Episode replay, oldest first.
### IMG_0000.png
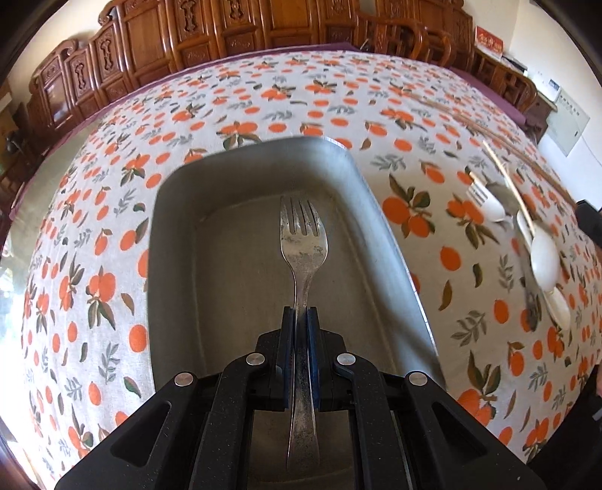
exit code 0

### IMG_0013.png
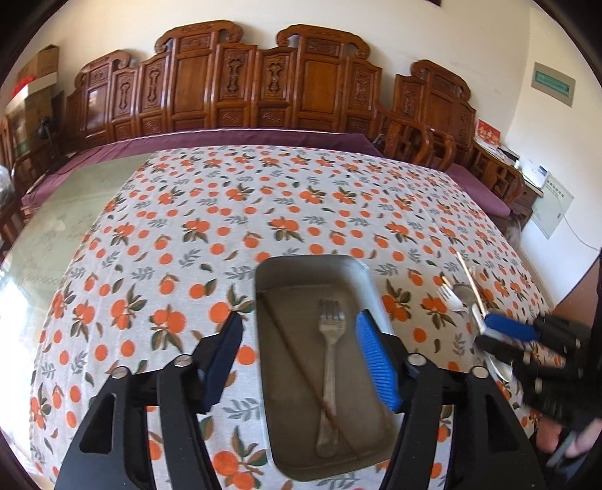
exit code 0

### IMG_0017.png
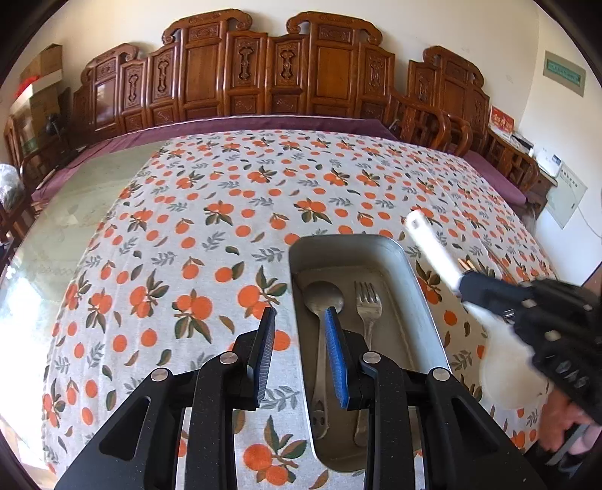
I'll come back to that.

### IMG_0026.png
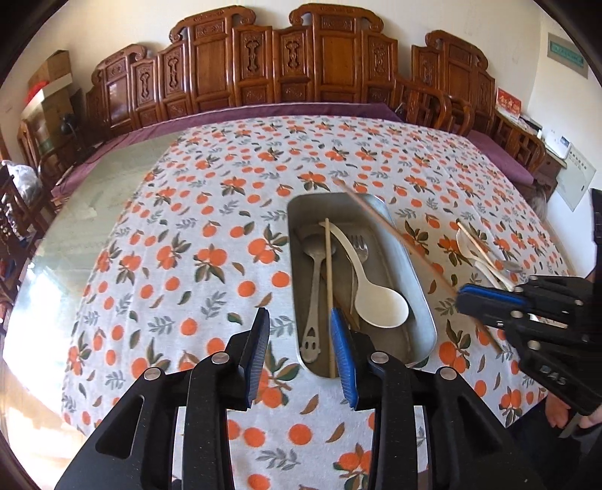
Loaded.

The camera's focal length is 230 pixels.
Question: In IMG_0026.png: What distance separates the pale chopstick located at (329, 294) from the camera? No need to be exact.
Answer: 10 in

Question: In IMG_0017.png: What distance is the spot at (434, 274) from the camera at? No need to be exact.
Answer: 11 in

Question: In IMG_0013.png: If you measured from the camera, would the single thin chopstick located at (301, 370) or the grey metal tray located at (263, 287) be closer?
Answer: The single thin chopstick

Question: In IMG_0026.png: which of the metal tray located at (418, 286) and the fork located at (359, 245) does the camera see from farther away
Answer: The fork

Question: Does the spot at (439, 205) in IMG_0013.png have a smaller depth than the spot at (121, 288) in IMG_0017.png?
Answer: No

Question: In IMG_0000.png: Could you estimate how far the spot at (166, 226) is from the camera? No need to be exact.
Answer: 5 in

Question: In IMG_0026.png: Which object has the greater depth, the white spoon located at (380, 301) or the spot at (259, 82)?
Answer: The spot at (259, 82)

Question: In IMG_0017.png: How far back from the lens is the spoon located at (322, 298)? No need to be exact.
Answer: 9 in

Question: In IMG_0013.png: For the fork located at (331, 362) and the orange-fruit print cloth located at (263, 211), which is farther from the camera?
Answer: The orange-fruit print cloth

